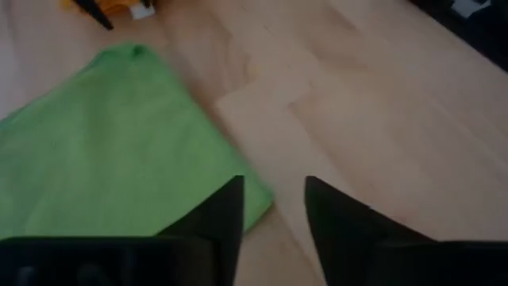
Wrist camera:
[request] Which way should the green towel at [117, 155] be pushed to move it toward the nearest side edge of the photo, left or right?
[reply] Left
[request] Quick one, camera's view: which side of the small white tag at [140, 12] is closer to the gripper, left or right?
[reply] Right
